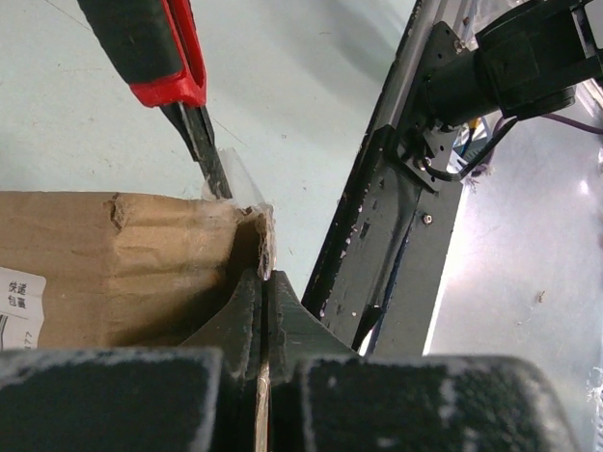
Operator: how about the spot at (350, 63), is it farther than 20 centimeters from the camera
Robot: Yes
Operator: Quick check: how far is the spot at (106, 219) from the spot at (315, 23)?
Robot: 34.3 centimeters
Operator: ok so the spot at (268, 78) and the spot at (590, 276), which one is further away from the camera in this shot
Robot: The spot at (590, 276)
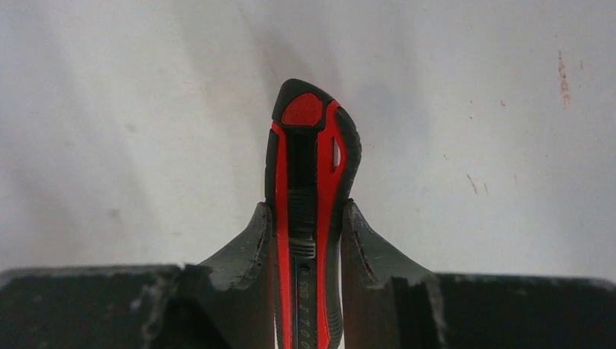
Operator: how about the spot at (127, 250), is it farther than 20 centimeters from the camera
Robot: Yes
Operator: Quick check: how far is the spot at (127, 250) from the spot at (260, 157)?
Robot: 14.1 centimeters
Operator: ok so the spot at (260, 157) and the spot at (285, 313), which one is further away from the camera in this shot
Robot: The spot at (260, 157)
